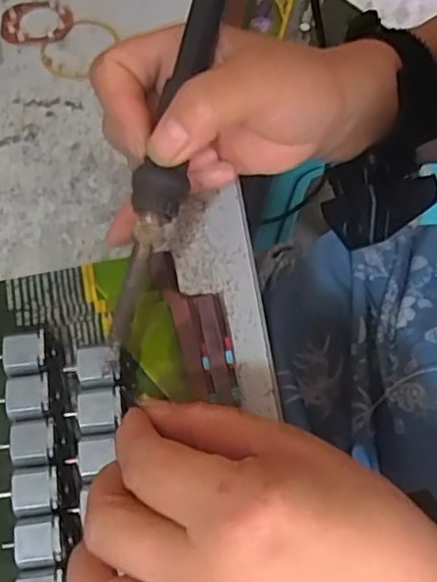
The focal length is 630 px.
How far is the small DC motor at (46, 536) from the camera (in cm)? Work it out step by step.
Edges: (12, 548), (81, 533)
Real span ~ 2.8 cm
Span in pixels = sqrt((81 - 12)**2 + (548 - 533)**2) = 71 px
Distance from the camera = focal length * real span / span in pixels = 630 * 2.8 / 71 = 24.8 cm
